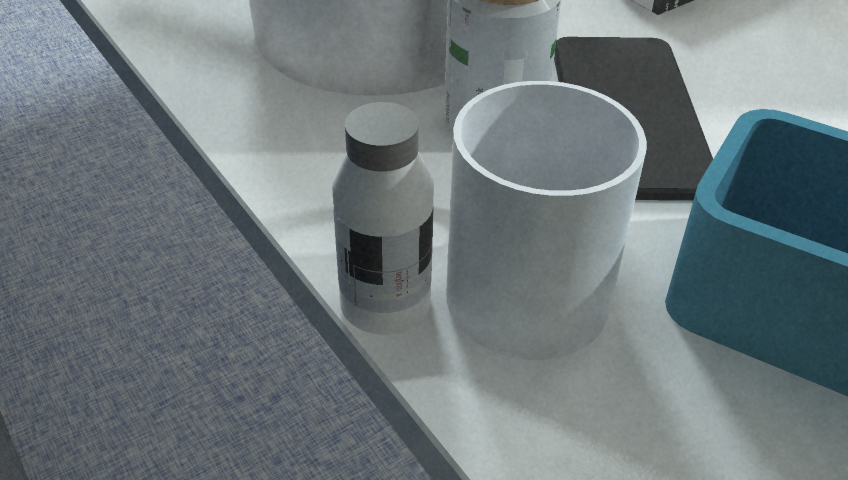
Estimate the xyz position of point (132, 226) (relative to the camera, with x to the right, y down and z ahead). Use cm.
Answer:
(-53.5, -2.5, 168.5)

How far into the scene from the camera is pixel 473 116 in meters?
0.40

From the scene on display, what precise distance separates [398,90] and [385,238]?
207mm

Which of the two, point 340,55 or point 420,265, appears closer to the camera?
point 420,265

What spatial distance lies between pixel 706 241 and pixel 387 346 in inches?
5.87

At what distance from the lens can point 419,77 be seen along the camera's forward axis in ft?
1.86

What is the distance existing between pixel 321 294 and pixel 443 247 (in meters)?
0.07

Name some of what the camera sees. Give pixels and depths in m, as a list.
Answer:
- mug (538, 240): 0.368 m

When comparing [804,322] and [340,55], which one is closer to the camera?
[804,322]

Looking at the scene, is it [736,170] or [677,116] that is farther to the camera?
[677,116]

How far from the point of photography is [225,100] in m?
0.56

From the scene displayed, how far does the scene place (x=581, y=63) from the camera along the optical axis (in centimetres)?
58.7

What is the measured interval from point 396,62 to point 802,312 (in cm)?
27.9

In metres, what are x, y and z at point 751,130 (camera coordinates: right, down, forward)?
(0.156, -0.052, 0.439)

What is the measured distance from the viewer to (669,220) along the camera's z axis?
48.9 centimetres

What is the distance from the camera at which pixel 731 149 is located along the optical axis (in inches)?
16.61

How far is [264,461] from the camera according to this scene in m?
1.32

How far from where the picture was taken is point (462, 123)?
388 mm
